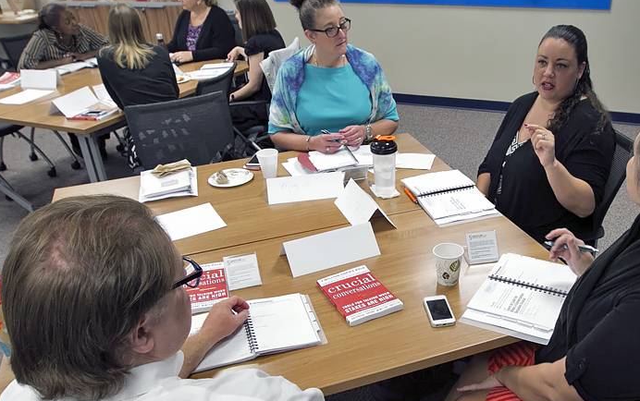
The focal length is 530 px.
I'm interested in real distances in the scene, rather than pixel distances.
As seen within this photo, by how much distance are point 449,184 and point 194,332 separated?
3.67ft

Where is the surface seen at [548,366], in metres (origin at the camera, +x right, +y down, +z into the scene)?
(0.52, 0.38, 1.25)

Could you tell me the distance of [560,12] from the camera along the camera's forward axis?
4409 mm

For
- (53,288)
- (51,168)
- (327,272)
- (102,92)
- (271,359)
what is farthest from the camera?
(51,168)

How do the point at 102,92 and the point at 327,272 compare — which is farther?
the point at 102,92

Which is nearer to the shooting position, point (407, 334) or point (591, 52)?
point (407, 334)

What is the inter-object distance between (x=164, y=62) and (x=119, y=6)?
1.36ft

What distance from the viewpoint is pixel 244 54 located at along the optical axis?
13.6ft

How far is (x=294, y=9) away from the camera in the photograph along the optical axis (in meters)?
5.37

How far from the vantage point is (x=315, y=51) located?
2.48 m

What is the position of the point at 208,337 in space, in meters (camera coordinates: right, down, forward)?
(-0.27, 0.33, 1.24)

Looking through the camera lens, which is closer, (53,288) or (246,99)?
(53,288)

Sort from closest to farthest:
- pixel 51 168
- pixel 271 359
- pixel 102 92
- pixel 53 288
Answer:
pixel 53 288 < pixel 271 359 < pixel 102 92 < pixel 51 168

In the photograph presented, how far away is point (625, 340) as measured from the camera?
107cm

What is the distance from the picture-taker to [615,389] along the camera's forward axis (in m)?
1.10

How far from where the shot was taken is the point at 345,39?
2417mm

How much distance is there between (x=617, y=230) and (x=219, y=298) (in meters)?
2.64

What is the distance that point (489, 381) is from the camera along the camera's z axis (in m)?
1.44

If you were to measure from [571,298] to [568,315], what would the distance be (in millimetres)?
43

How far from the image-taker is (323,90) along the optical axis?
252cm

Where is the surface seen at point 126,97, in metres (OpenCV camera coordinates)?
(-1.17, -0.62, 3.17)

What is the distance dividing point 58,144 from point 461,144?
3.60 meters

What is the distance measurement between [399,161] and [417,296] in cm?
88
